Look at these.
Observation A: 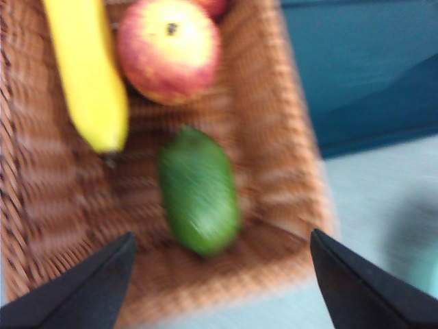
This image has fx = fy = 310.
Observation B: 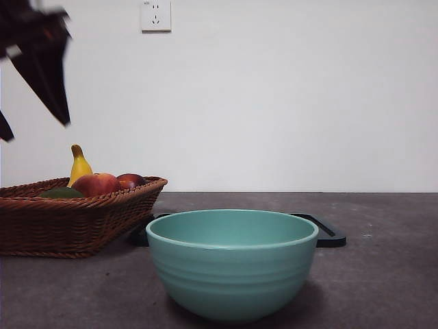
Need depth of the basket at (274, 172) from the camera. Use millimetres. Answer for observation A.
239
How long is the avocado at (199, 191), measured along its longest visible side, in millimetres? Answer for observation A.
89
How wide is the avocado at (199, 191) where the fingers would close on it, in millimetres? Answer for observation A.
50
